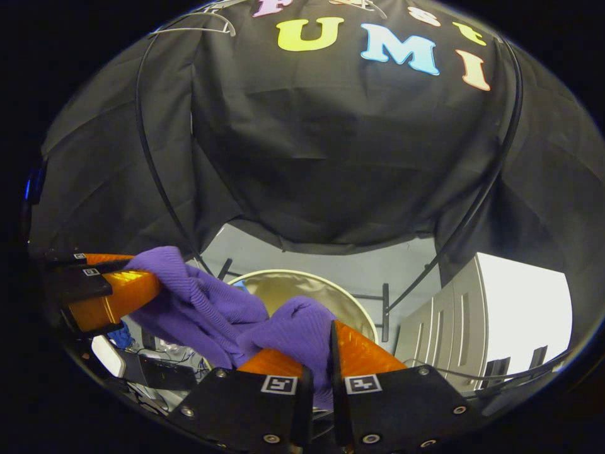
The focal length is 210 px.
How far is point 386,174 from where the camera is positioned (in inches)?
30.61

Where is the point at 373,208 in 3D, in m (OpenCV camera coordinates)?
(0.334, -0.102, 0.912)

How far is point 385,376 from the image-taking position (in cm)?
5.7

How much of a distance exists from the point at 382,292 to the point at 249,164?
938 mm

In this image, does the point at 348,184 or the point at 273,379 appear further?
the point at 348,184

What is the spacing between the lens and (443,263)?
1.048 metres

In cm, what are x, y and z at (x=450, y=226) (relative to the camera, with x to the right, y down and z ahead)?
(89.1, -0.8, 99.0)

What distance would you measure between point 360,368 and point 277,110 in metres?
0.854

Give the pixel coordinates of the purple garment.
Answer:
(201, 309)

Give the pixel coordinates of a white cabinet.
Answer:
[503,309]

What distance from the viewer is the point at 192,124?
801mm

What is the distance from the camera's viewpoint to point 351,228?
3.257 ft

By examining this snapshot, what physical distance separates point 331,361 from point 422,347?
1.899ft

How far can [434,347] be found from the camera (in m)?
0.353

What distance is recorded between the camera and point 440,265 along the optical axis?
1043mm

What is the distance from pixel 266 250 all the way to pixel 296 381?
102.6 cm

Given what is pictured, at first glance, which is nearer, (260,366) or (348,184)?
(260,366)

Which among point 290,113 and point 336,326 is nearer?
point 336,326

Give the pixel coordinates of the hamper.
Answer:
(295, 289)

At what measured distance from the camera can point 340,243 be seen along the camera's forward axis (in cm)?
104.0
